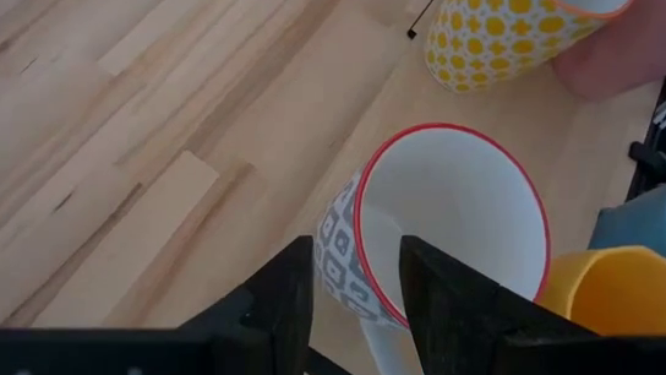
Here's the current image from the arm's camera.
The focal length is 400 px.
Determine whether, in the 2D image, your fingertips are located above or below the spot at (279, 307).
Above

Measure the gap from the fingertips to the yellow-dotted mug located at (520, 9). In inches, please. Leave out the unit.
7.0

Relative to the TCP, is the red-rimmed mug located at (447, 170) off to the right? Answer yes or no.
Yes

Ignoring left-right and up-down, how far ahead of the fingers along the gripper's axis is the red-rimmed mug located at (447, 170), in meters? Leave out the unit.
0.047

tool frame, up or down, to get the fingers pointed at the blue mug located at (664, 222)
down

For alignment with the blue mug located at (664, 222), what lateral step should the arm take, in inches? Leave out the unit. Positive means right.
9.2

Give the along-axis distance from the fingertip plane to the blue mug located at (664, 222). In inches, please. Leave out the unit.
6.4

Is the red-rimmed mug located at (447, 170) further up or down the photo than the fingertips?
Up

